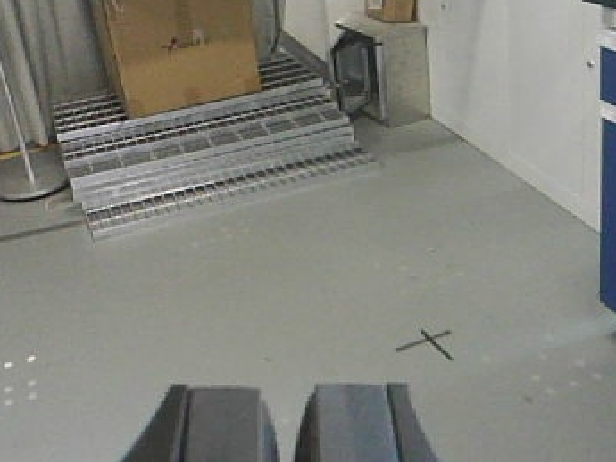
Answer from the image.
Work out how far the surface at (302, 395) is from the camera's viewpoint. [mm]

1878

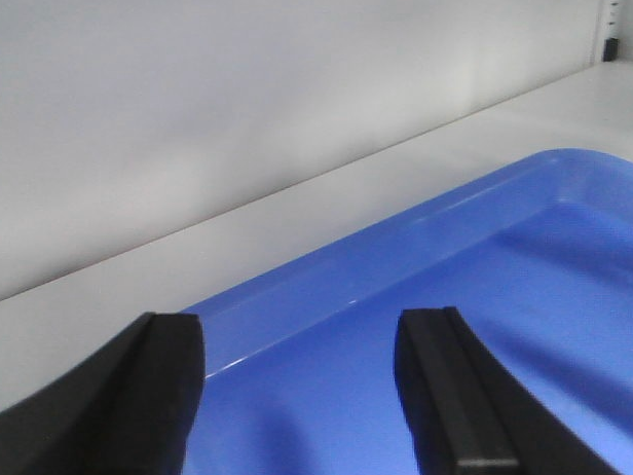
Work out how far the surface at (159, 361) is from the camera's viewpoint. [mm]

93

